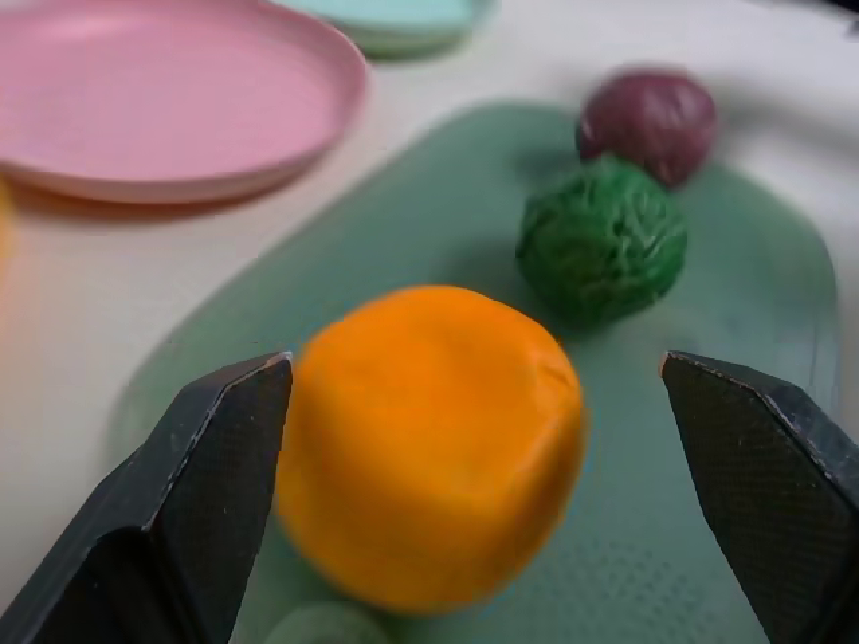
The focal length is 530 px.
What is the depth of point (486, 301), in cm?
11.9
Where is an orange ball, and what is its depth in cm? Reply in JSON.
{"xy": [430, 444], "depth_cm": 9.3}
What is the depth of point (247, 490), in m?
0.078
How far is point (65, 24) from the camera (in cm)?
27.5
